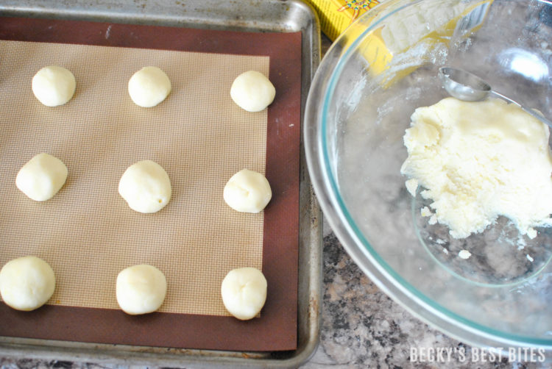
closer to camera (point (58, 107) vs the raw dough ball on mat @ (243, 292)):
the raw dough ball on mat @ (243, 292)
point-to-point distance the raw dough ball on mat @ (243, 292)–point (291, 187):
96 millimeters
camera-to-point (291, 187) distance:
453 millimeters
